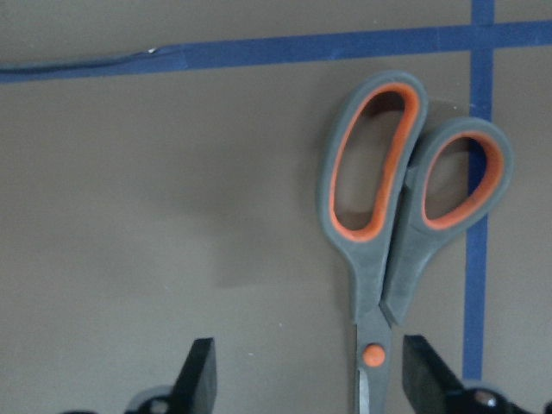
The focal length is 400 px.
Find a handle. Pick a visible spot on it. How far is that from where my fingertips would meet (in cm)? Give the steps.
Where the fingertips would meet: at (307, 352), depth: about 16.0 cm
Handle: at (365, 246), depth: about 16.5 cm
Forward = object depth - fingertip depth = 16.5 - 16.0 = 0.5 cm
Right of the fingertips: about 2.4 cm
Down from the fingertips: about -4.2 cm
Total distance = sqrt(forward^2 + right^2 + down^2) = sqrt(0.5^2 + 2.4^2 + (-4.2)^2) = 4.9 cm
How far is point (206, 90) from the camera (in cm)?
15.8
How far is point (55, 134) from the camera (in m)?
0.16
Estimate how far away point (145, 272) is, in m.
0.17
